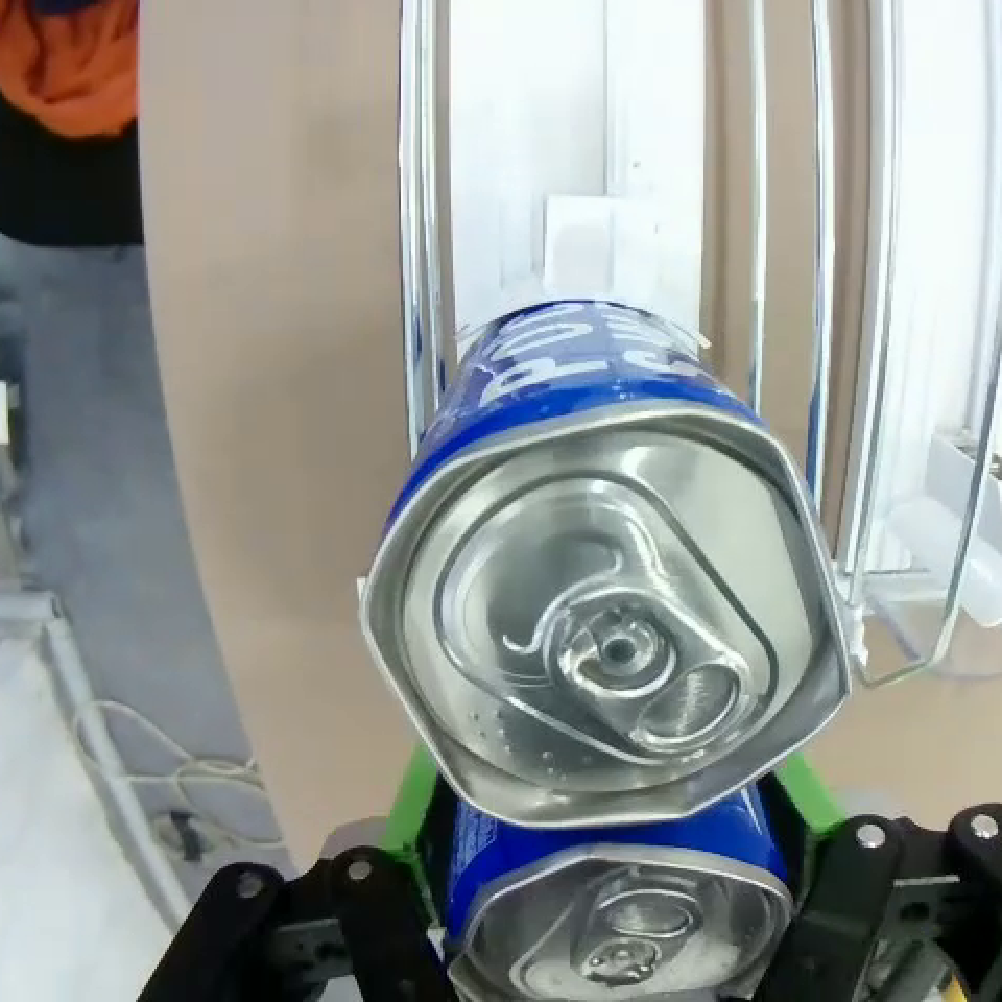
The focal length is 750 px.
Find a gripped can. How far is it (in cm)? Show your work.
Location: (600, 604)
Edges: (394, 688), (786, 453)
Apparent size = √((786 - 394)² + (688 - 453)²) = 457 px
True size ≈ 4.5 cm
Depth = focal length · true size / apparent size = 750 · 4.5 / 457 = 7.4 cm
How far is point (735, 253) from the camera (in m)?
0.192
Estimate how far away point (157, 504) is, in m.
1.141
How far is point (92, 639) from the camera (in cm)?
123.7
